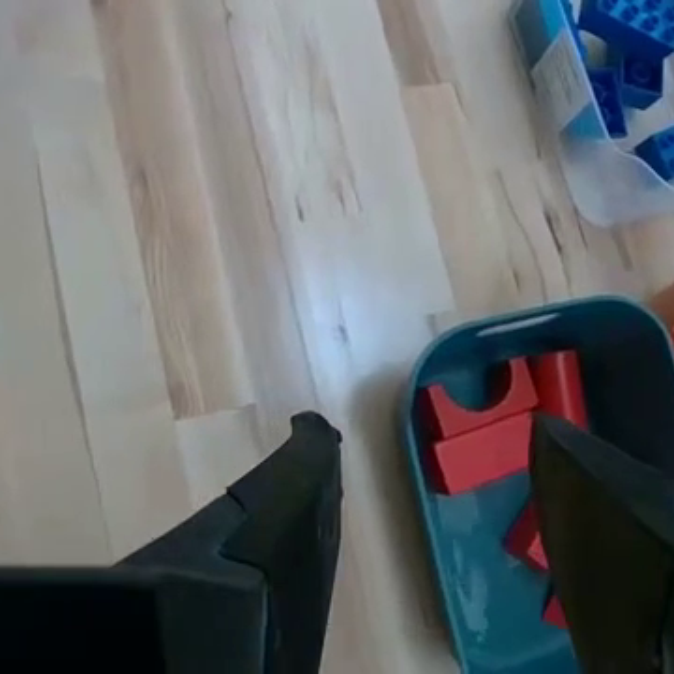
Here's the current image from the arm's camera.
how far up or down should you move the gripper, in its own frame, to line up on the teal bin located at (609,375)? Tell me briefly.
You'd move 84 mm down.
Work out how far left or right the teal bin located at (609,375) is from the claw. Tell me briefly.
Close to 123 mm to the right.
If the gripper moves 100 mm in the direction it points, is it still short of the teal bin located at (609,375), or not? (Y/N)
Y
